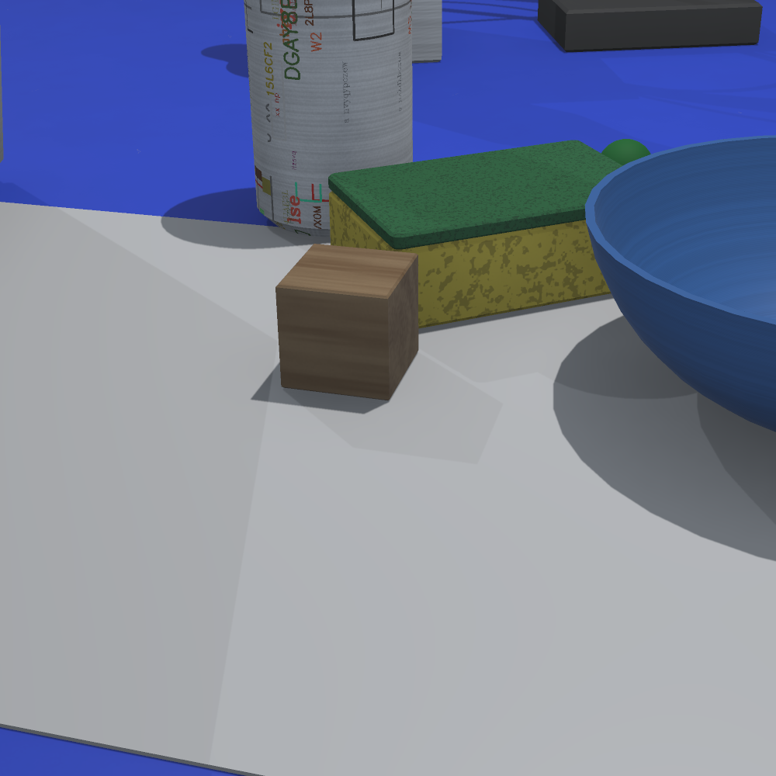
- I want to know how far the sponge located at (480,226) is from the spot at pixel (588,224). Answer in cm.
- 6.9 cm
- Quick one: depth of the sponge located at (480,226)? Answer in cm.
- 48.0 cm
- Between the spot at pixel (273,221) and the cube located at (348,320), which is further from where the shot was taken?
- the spot at pixel (273,221)
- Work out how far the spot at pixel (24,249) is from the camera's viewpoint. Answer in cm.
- 56.7 cm
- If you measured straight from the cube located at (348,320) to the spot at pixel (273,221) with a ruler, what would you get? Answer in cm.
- 16.1 cm
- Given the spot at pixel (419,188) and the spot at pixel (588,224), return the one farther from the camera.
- the spot at pixel (419,188)
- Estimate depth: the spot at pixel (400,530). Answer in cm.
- 37.5 cm
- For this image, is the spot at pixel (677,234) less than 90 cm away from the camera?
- yep
